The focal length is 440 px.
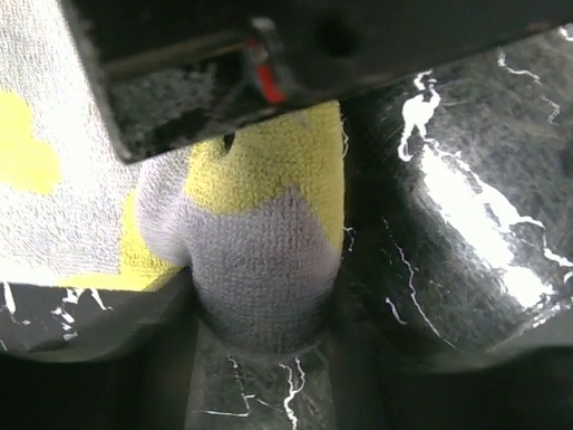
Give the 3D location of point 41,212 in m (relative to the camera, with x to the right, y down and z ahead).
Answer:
(-0.093, -0.001, 0.160)

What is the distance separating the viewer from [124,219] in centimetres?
15.5

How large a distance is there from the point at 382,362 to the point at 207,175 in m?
0.058

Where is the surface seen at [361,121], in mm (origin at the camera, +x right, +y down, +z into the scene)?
(25, -31, 144)

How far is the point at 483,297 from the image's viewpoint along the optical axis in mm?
146

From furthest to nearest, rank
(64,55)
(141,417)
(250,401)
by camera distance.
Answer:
(250,401) → (64,55) → (141,417)

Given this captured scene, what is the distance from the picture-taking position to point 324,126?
102 millimetres

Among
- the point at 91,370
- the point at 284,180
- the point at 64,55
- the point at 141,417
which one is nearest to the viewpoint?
the point at 91,370

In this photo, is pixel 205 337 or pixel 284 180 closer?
pixel 284 180

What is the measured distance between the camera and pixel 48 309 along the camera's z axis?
0.179 meters

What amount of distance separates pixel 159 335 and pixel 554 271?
12.3 centimetres

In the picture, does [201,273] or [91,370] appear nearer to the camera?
[91,370]

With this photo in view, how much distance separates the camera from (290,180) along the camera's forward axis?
10.1 centimetres

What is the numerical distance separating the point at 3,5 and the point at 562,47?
0.596 feet

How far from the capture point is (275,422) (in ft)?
0.551

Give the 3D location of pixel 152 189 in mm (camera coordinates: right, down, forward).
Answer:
(-38, -7, 120)

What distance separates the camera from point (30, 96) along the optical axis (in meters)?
0.151

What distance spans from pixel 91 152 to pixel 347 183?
91mm

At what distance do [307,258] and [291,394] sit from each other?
80mm

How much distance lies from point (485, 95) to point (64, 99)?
14.2cm

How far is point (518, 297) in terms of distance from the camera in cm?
14.4

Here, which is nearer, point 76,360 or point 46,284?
point 76,360

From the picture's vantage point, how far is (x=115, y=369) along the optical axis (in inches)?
2.47
